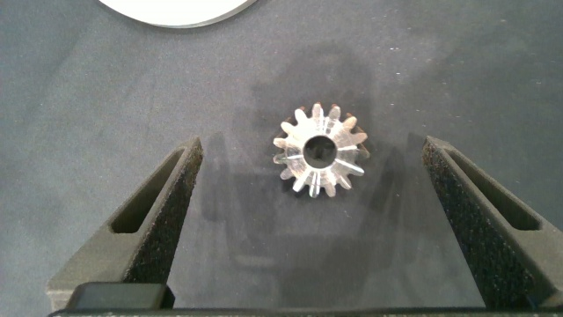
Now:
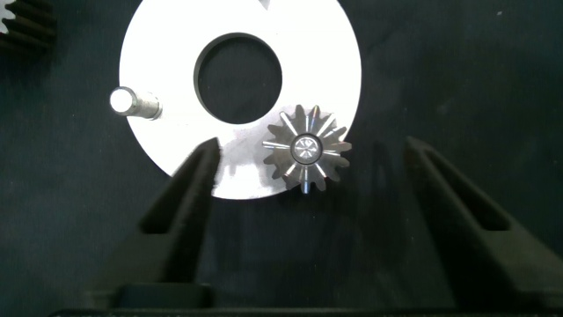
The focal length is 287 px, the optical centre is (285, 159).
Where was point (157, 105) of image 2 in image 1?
out of view
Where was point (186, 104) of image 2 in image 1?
out of view
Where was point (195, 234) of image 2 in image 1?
on the gripper
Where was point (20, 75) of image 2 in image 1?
out of view
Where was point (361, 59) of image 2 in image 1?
out of view
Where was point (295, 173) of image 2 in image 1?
moved
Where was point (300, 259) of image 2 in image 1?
[259, 108]
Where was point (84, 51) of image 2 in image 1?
out of view
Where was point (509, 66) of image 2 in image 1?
out of view
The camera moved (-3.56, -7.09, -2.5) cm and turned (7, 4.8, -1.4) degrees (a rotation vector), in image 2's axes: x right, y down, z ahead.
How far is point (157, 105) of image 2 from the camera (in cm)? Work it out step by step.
Same point in image 1: out of view, so can't triangulate
Depth ≈ 16.1 cm
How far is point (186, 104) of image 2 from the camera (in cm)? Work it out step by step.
Same point in image 1: out of view, so can't triangulate
Depth ≈ 16.4 cm
